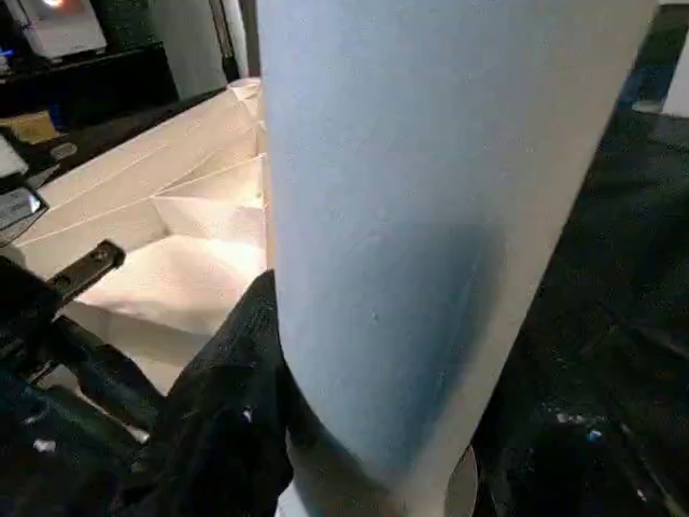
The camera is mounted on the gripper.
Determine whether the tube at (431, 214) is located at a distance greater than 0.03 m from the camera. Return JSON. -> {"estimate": true}
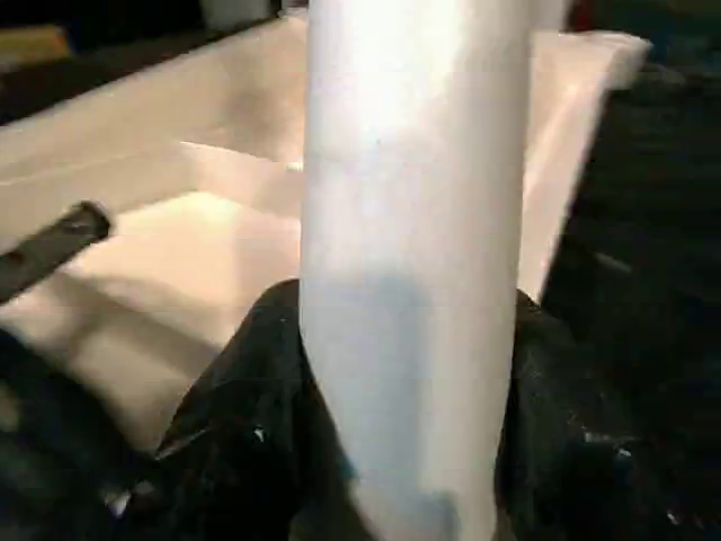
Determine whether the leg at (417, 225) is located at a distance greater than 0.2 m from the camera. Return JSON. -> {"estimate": false}
